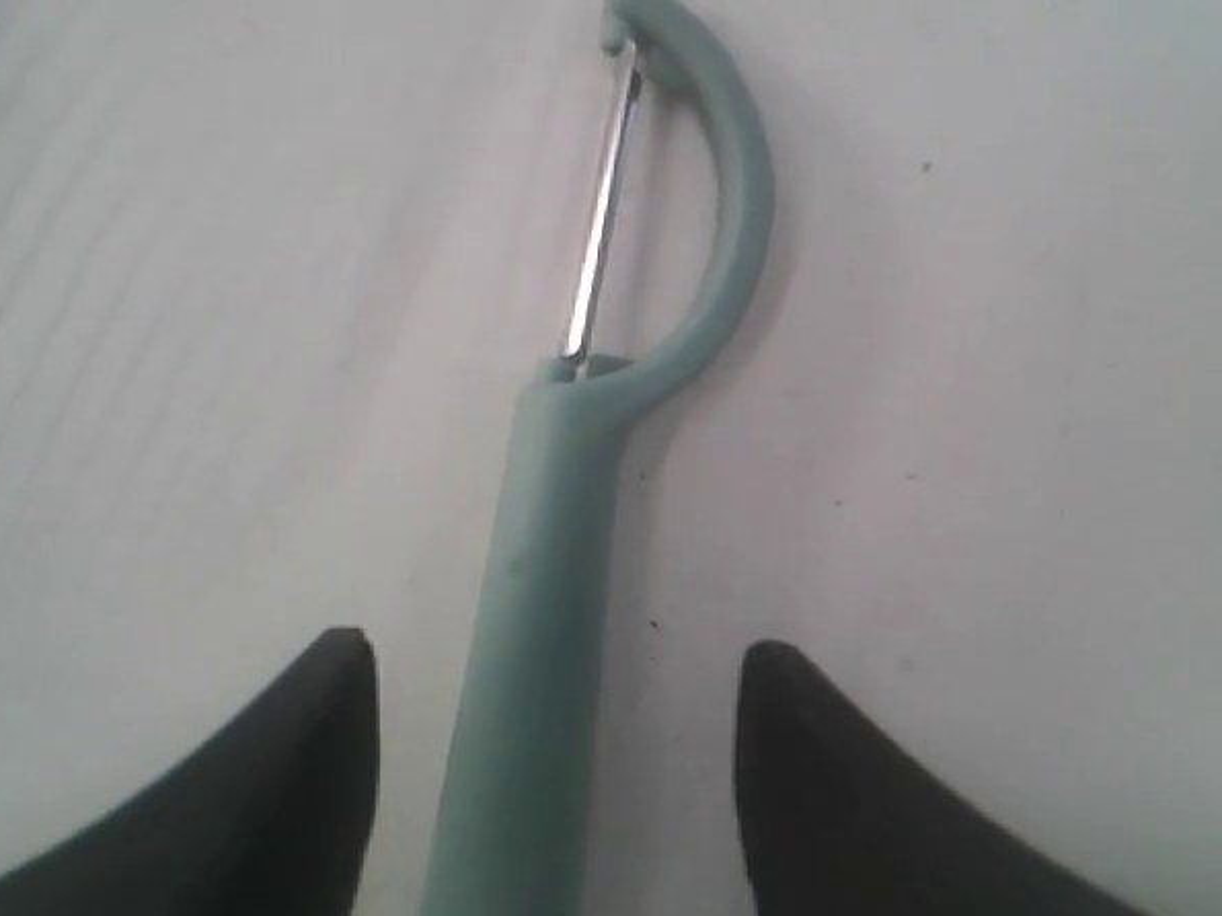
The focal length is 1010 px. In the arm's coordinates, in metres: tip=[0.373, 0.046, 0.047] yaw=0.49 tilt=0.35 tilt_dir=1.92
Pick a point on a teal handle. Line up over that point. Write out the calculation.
Teal handle: at (547, 617)
Spot straight below the gripper: (545, 669)
Error right in the picture ≈ 0.001 m
Error up in the picture ≈ 0.008 m
Picture right, in the arm's axes = (cos(yaw), sin(yaw)) = (cos(0.49), sin(0.49)) = (0.882, 0.471)
Picture up, in the arm's axes = (-sin(yaw), cos(yaw)) = (-0.471, 0.882)
Move = error right × picture right + error up × picture up = 0.001 × (0.882, 0.471) + 0.008 × (-0.471, 0.882) = (-0.003, 0.008) m
Target = tip + move = (0.373, 0.046) + (-0.003, 0.008) = (0.370, 0.054) m
Distance to move = √((-0.003)² + 0.008²) = 0.009 m
Already lined up (within 0.02 m)? 0.009 < 0.02, so yes
